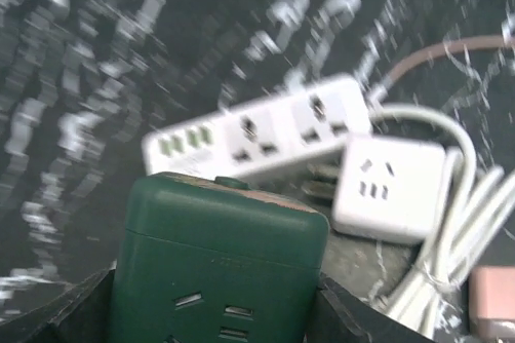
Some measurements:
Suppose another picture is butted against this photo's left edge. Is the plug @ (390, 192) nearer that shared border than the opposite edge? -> No
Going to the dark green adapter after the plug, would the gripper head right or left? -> Left
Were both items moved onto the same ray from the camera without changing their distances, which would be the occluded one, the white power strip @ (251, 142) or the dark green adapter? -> The white power strip
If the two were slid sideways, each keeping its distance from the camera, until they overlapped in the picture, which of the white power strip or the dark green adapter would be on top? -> The dark green adapter
